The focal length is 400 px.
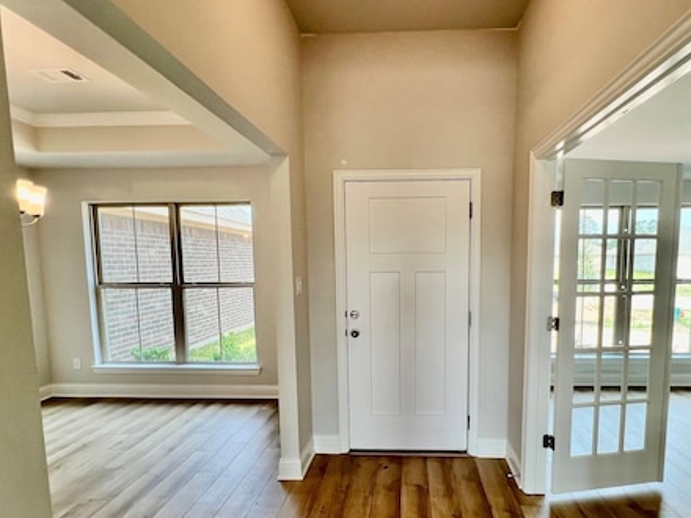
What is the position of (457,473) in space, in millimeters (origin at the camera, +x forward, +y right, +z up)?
(2424, 746, -1413)

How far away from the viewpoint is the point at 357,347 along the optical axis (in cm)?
281

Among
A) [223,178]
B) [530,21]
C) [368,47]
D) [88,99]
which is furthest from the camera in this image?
[223,178]

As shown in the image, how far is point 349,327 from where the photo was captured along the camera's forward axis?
9.23 ft

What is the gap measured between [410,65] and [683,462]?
10.9 ft

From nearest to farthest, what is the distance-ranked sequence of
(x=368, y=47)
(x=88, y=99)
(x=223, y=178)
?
1. (x=368, y=47)
2. (x=88, y=99)
3. (x=223, y=178)

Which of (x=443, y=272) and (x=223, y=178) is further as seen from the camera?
(x=223, y=178)

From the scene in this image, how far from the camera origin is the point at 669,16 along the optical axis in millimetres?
1042

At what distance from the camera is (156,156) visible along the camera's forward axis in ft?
12.5

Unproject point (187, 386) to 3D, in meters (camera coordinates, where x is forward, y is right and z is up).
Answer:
(4.26, -1.60, -1.36)

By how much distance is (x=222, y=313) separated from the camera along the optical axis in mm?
4359

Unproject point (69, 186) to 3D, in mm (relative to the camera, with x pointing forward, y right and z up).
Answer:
(4393, -2663, 677)

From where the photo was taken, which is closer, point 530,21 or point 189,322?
point 530,21

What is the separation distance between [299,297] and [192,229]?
2183 mm

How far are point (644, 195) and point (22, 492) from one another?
278cm

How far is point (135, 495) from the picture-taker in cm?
246

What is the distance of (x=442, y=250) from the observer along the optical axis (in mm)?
2702

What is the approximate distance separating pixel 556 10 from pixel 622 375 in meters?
1.98

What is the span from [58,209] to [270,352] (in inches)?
99.1

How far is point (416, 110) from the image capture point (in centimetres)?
273

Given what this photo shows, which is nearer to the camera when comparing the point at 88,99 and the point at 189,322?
the point at 88,99

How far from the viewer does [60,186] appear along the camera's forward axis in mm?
4404

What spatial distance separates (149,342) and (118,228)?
4.02ft
